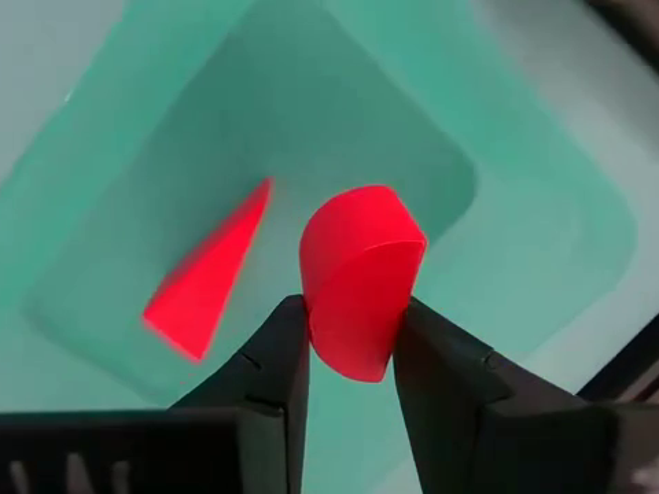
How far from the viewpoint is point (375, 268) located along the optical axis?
8.7cm

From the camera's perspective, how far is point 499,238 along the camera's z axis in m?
0.179

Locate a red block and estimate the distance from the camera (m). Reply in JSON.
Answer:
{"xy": [353, 297], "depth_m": 0.089}

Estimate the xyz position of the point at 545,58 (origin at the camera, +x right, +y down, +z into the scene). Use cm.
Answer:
(7.6, -6.6, 15.7)

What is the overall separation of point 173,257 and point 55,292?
0.162 ft

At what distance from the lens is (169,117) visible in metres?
0.153

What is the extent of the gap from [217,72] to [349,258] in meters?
0.099

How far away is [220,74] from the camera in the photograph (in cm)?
15.0

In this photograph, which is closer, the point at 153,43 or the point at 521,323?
the point at 153,43

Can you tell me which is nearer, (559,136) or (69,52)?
(69,52)

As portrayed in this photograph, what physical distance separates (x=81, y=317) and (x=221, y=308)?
0.235ft

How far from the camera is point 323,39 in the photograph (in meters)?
0.149

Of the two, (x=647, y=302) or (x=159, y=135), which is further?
(x=647, y=302)

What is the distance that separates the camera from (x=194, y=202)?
16.5 centimetres

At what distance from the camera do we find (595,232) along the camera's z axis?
7.17 inches

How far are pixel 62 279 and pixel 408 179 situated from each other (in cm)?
13.9

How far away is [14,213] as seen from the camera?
0.160 meters

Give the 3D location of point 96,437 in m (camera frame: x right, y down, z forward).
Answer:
(-0.018, 0.014, 0.033)
